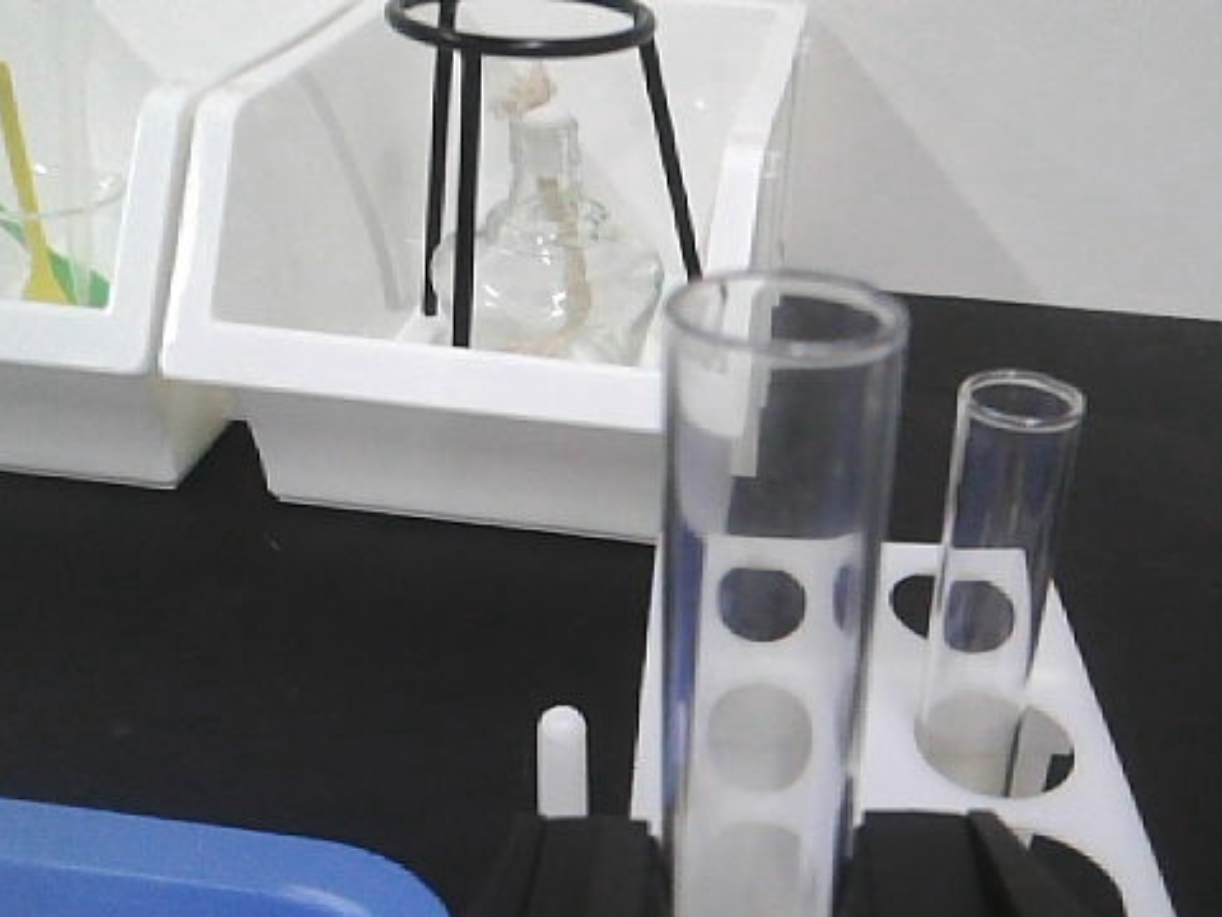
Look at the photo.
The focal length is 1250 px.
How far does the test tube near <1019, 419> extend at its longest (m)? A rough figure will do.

0.06 meters

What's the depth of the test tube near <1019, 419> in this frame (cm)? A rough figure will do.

16 centimeters

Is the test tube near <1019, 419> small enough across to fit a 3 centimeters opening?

yes

